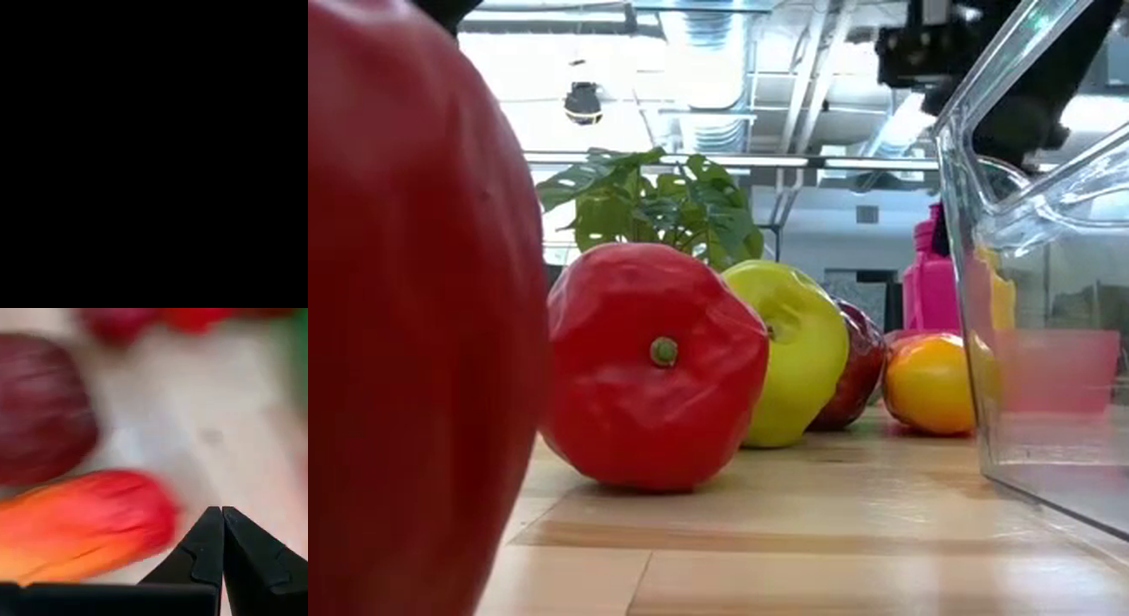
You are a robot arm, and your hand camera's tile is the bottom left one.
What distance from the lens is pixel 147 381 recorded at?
0.748 feet

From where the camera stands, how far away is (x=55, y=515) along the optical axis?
151mm

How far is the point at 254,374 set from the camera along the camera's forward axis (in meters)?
0.250

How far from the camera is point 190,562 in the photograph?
0.066 metres

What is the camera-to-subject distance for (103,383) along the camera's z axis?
220 millimetres

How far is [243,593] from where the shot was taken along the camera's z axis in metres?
0.072

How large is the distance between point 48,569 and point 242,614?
0.328 feet

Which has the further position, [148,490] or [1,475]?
[148,490]

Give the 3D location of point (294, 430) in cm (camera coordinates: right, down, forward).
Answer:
(11.5, -2.5, 25.0)

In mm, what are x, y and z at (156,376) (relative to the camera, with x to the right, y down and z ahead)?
(2, -61, 230)

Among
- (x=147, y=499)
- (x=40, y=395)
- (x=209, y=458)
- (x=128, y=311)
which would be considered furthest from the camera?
(x=209, y=458)

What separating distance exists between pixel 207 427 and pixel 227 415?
21 mm

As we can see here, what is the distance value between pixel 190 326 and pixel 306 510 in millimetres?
163

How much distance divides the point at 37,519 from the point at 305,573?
122mm

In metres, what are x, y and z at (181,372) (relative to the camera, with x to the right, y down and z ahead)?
(0.021, -0.066, 0.235)

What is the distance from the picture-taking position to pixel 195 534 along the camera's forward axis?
0.263ft

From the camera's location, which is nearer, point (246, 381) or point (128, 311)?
point (128, 311)

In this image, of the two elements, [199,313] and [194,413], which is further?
[194,413]

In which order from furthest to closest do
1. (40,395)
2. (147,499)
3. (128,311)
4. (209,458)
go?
1. (209,458)
2. (128,311)
3. (147,499)
4. (40,395)

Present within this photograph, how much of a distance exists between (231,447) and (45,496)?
5.38 inches

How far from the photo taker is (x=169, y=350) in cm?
23.6

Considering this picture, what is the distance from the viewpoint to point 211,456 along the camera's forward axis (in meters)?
0.229

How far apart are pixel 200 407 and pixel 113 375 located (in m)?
0.066
